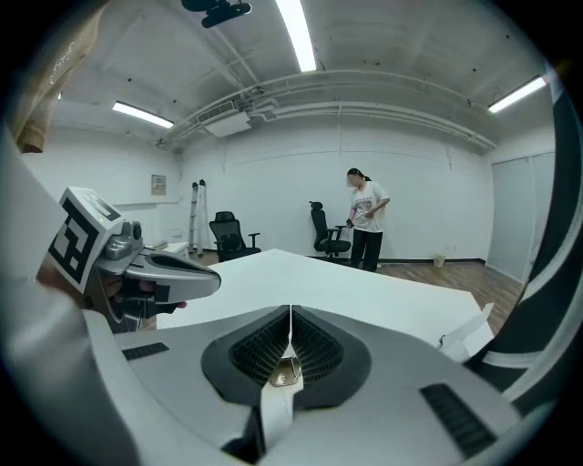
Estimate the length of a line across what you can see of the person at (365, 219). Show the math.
True size: about 49.5 cm
Edges: (347, 219), (383, 219)
Apparent size = 383 - 347 = 36 px
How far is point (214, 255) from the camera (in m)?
2.964
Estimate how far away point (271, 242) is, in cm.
280.3
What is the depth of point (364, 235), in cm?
183.4
